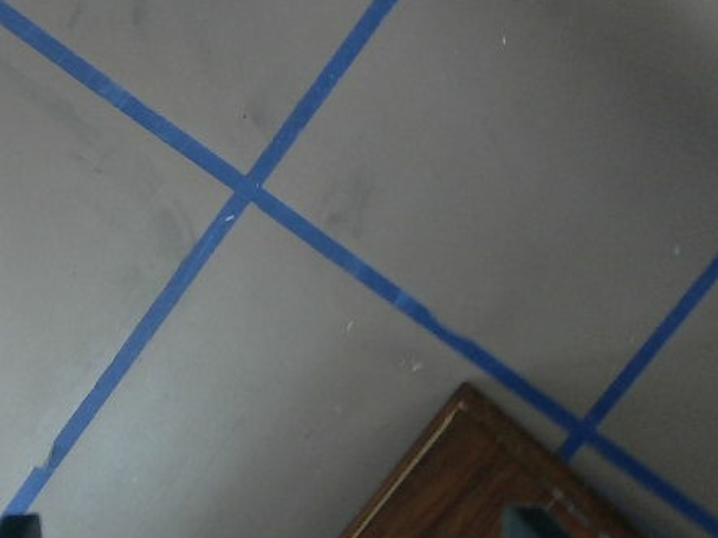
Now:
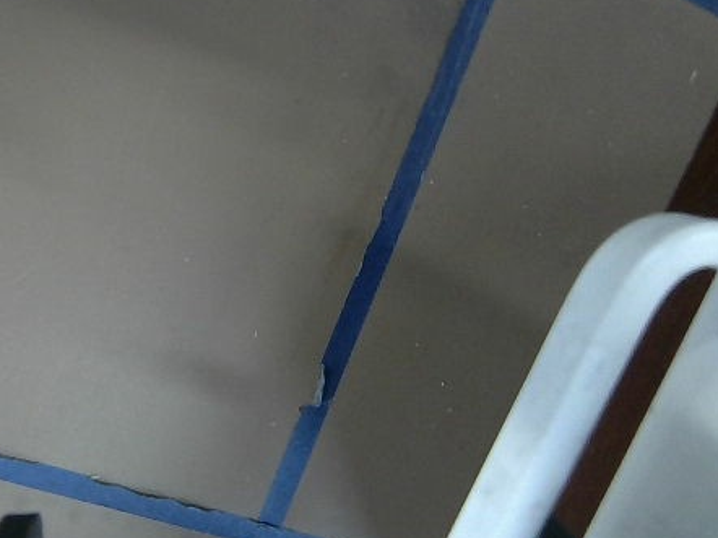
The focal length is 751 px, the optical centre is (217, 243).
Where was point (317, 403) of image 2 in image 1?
[45, 468]
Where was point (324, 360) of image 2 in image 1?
[56, 440]
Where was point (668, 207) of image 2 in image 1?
[316, 406]
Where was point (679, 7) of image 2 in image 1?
[347, 280]
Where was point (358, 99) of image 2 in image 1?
[114, 283]
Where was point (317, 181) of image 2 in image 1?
[76, 326]
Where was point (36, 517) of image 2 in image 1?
on the gripper
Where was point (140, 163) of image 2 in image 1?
out of view
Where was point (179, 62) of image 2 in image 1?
[2, 232]
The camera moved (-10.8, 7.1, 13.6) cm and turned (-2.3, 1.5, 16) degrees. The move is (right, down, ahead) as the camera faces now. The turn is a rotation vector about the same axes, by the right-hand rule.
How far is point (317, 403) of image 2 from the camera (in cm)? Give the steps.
Same point in image 1: (45, 468)
Lens distortion: small
With the camera's turn undone = (45, 468) rotated by (2.3, -1.5, -16) degrees = (91, 478)
Shift in x = 91 - 317 = -226 px
Pixels from centre = 91 - 217 = -126 px
Depth = (focal length · move right - pixels from centre · move ahead) / shift = (751 · (-10.8) - (-126) · 13.6) / (-226) = (-8110.8 - (-1713.6)) / (-226) = -6397.2 / (-226) = 28.3 cm
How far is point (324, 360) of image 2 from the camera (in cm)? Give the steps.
Same point in image 1: (56, 440)
Lens distortion: small
With the camera's turn undone = (56, 440) rotated by (2.3, -1.5, -16) degrees = (94, 448)
Shift in x = 94 - 324 = -230 px
Pixels from centre = 94 - 217 = -123 px
Depth = (focal length · move right - pixels from centre · move ahead) / shift = (751 · (-10.8) - (-123) · 13.6) / (-230) = (-8110.8 - (-1672.8)) / (-230) = -6438 / (-230) = 28.0 cm
